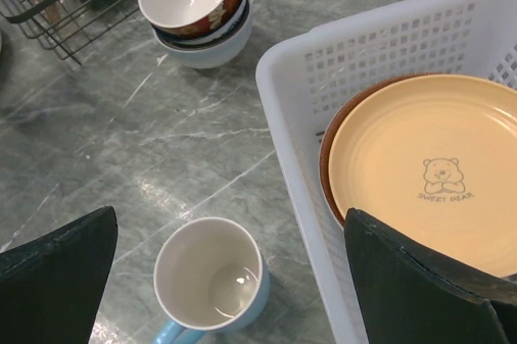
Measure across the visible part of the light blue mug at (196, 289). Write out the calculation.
Real span: about 7.8 cm
Endpoints: (169, 237), (218, 332)
Span in the image = sqrt((218 - 169)^2 + (332 - 237)^2) = 107 px
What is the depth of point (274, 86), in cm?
35.5
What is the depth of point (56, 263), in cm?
10.3
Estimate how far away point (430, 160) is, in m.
0.372
